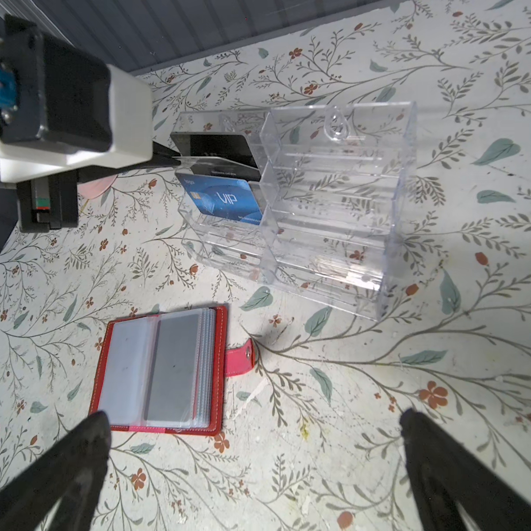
[INFO] wrist image vertical delta from the gripper axis to the blue card: 0.020 m up.
[INFO] the blue card lateral offset relative to the gripper: 0.035 m to the left.
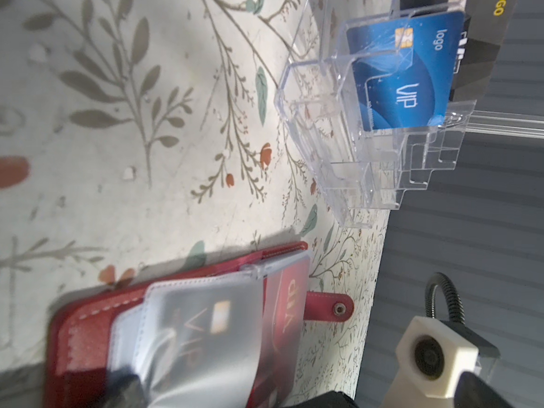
[INFO] wrist image vertical delta from the gripper axis to the blue card: 0.069 m up.
[INFO] the blue card lateral offset relative to the gripper: 0.062 m to the right.
